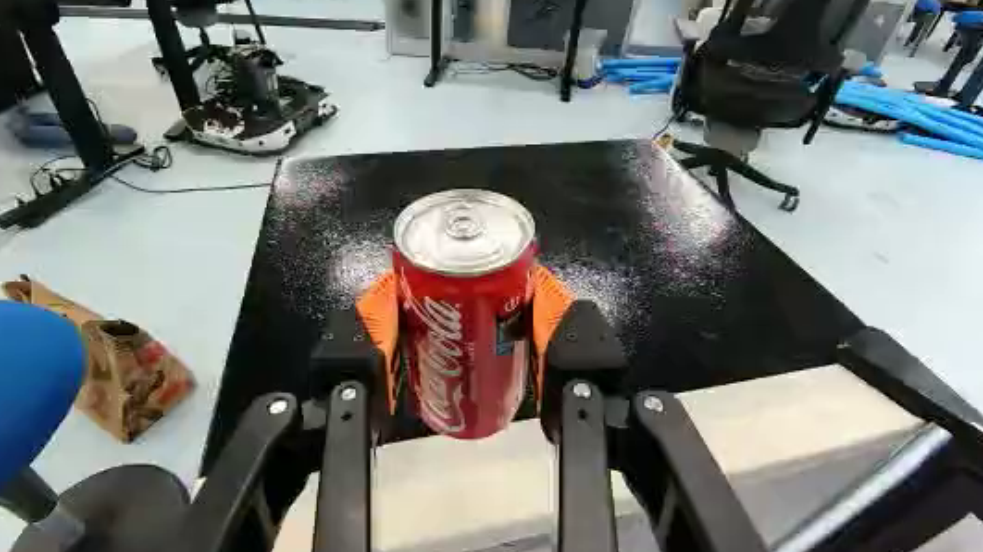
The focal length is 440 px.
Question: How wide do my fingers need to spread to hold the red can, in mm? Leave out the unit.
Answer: 45

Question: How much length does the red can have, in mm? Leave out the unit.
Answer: 110

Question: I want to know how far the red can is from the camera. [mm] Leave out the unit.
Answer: 167

